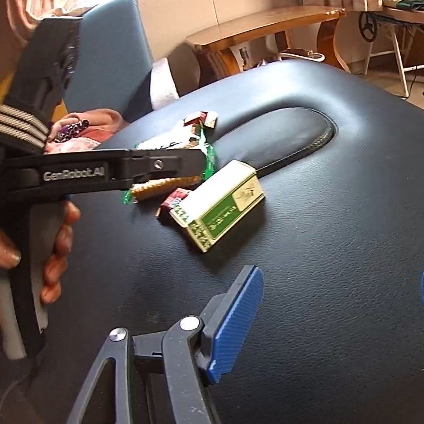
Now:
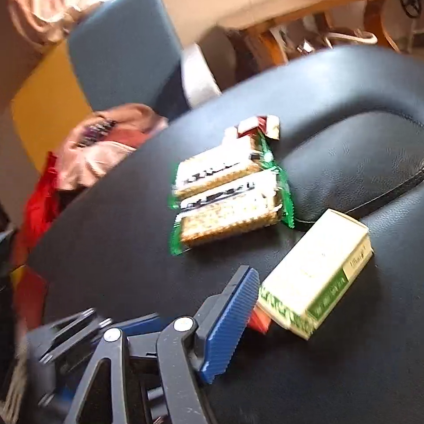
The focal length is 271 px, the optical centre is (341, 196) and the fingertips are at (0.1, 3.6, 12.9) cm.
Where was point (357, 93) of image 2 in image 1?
[283, 94]
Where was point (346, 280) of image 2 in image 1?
[237, 210]
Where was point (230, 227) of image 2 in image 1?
[164, 183]
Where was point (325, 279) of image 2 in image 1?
[217, 200]
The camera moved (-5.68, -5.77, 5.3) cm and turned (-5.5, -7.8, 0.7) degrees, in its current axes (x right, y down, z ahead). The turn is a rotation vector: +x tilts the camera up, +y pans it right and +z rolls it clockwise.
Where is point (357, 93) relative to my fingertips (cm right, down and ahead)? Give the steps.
In image 1: (283, 94)
Lens distortion: too large to triangulate
Depth by eye ≈ 30.7 cm
Right of the camera ≈ 1.9 cm
Down from the camera ≈ -12.3 cm
Offset = (right, down, depth) - fingertips = (1.9, -12.3, 30.7) - (0.1, 3.6, 12.9) = (1.8, -15.9, 17.8) cm
Between the fingers? no
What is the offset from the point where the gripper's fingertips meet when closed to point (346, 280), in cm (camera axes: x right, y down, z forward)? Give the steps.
In image 1: (237, 210)
Lens distortion: small
With the camera's turn undone = (237, 210) rotated by (5.5, 7.8, -0.7) degrees = (278, 185)
Parallax in y = 185 - 280 = -95 px
Pixels from centre = 185 - 196 = -11 px
Depth = (focal length × move down - pixels from centre × move ahead) / parallax = (271 × (-5.77) - (-11) × 5.3) / (-95) = (-1563.67 - (-58.3)) / (-95) = -1505.37 / (-95) = 15.8 cm
Right of the camera ≈ 0.3 cm
Down from the camera ≈ 5.1 cm
Offset = (right, down, depth) - fingertips = (0.3, 5.1, 15.8) - (0.1, 3.6, 12.9) = (0.2, 1.5, 2.9) cm
Between the fingers? no
